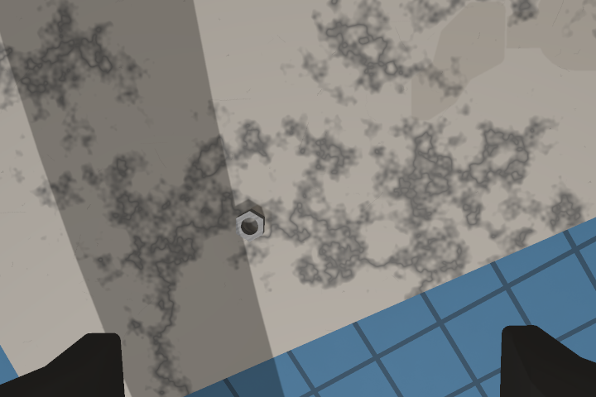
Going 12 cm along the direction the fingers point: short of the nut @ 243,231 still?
Yep
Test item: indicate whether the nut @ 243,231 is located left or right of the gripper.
That's left.
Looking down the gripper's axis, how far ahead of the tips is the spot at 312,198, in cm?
Approximately 18.7 cm.
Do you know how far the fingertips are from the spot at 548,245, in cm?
Roughly 23.3 cm.
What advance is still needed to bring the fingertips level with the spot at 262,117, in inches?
Around 7.4 in forward.
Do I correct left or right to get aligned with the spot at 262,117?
Left, as far as I can tell.
